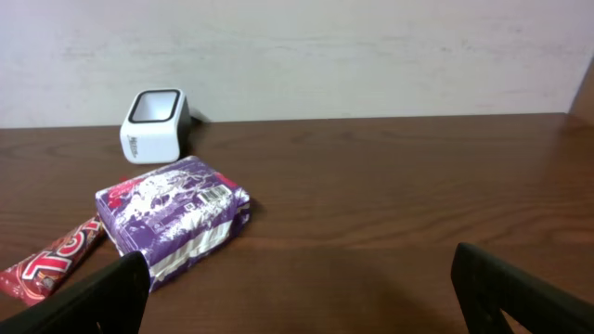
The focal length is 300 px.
Splitting the image with a vertical line between the red-orange packet seen at (33, 277) and the barcode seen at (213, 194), is the red-orange packet seen at (33, 277) in the left or right part?

left

Panning which way, left or right, would bring the purple-and-white packet seen at (172, 212) through the centre of the view before it exits?

left

In standard image pixel coordinates, would the check x(the barcode) > x(the red-orange packet seen at (33, 277)) pass?

yes

Because of the purple-and-white packet seen at (172, 212), which side of the frame is the risky lane, left or right?

left

